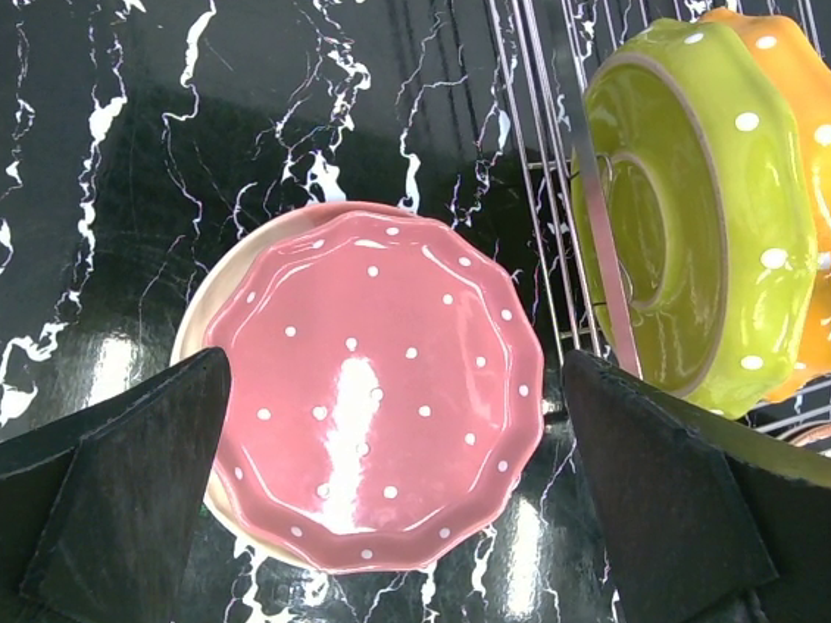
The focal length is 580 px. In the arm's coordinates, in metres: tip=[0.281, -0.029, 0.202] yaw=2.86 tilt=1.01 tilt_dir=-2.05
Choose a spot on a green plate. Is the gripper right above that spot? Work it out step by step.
Green plate: at (672, 228)
Going straight down, the gripper lands at: (306, 360)
Gap right in the picture ≈ 0.139 m
Gap up in the picture ≈ 0.060 m
Picture right, in the arm's axes = (cos(yaw), sin(yaw)) = (cos(2.86), sin(2.86)) = (-0.961, 0.278)
Picture up, in the arm's axes = (-sin(yaw), cos(yaw)) = (-0.278, -0.961)
Move = gap right · picture right + gap up · picture up = 0.139 · (-0.961, 0.278) + 0.060 · (-0.278, -0.961) = (-0.150, -0.019) m
New position = tip + move = (0.281, -0.029) + (-0.150, -0.019) = (0.131, -0.048) m
Distance to move = √((-0.150)² + (-0.019)²) = 0.151 m
Lined up (within 0.02 m)? 0.151 ≥ 0.02, so no
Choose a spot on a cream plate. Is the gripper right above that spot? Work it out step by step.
Cream plate: at (188, 338)
Going straight down, the gripper lands at: (306, 360)
Gap right in the picture ≈ -0.061 m
Gap up in the picture ≈ 0.010 m
Picture right, in the arm's axes = (cos(yaw), sin(yaw)) = (cos(2.86), sin(2.86)) = (-0.961, 0.278)
Picture up, in the arm's axes = (-sin(yaw), cos(yaw)) = (-0.278, -0.961)
Move = gap right · picture right + gap up · picture up = -0.061 · (-0.961, 0.278) + 0.010 · (-0.278, -0.961) = (0.056, -0.027) m
New position = tip + move = (0.281, -0.029) + (0.056, -0.027) = (0.337, -0.056) m
Distance to move = √(0.056² + (-0.027)²) = 0.062 m
Lined up (within 0.02 m)? 0.062 ≥ 0.02, so no
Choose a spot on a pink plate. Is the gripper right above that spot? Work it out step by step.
Pink plate: at (369, 390)
Going straight down, the gripper lands at: (306, 360)
Gap right in the picture ≈ 0.037 m
Gap up in the picture ≈ -0.015 m
Picture right, in the arm's axes = (cos(yaw), sin(yaw)) = (cos(2.86), sin(2.86)) = (-0.961, 0.278)
Picture up, in the arm's axes = (-sin(yaw), cos(yaw)) = (-0.278, -0.961)
Move = gap right · picture right + gap up · picture up = 0.037 · (-0.961, 0.278) + (-0.015) · (-0.278, -0.961) = (-0.031, 0.025) m
New position = tip + move = (0.281, -0.029) + (-0.031, 0.025) = (0.250, -0.004) m
Distance to move = √((-0.031)² + 0.025²) = 0.040 m
Lined up (within 0.02 m)? 0.040 ≥ 0.02, so no
